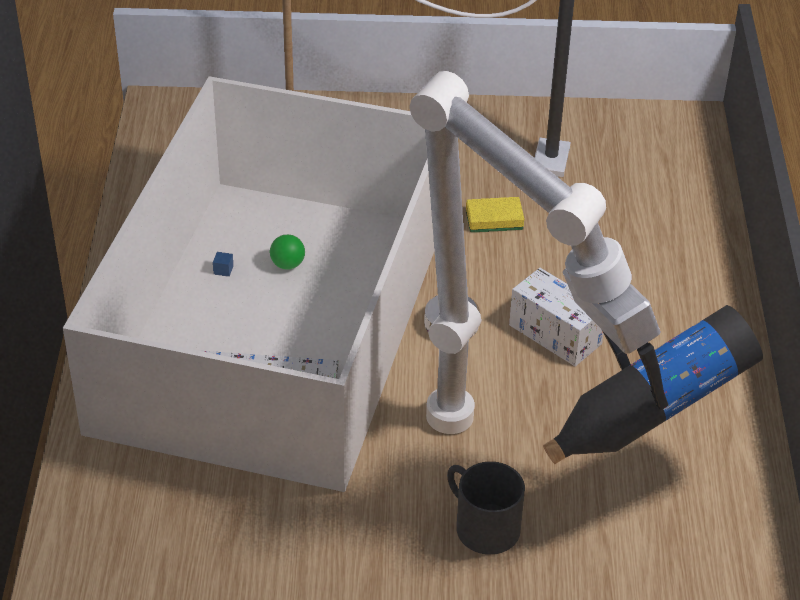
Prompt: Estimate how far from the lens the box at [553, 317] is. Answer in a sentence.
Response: From the lens, the box at [553, 317] is about 2.57 metres away.

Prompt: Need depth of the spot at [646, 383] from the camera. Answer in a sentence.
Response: The spot at [646, 383] is at a depth of 2.23 metres.

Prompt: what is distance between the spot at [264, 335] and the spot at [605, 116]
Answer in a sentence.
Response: The spot at [264, 335] and the spot at [605, 116] sit about 0.81 metres from each other.

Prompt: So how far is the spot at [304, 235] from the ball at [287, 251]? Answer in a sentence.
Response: In the real scene, the spot at [304, 235] and the ball at [287, 251] are separated by 0.11 metres, point to point.

